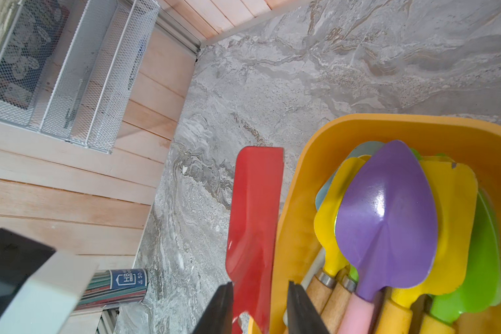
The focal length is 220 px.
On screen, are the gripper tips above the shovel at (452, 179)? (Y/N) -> N
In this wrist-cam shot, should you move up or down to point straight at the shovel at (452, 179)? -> up
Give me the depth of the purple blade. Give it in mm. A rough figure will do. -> 169
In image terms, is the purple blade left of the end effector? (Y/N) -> N
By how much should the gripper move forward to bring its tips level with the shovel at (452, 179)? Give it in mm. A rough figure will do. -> 65
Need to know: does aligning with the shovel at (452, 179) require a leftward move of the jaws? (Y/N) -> N
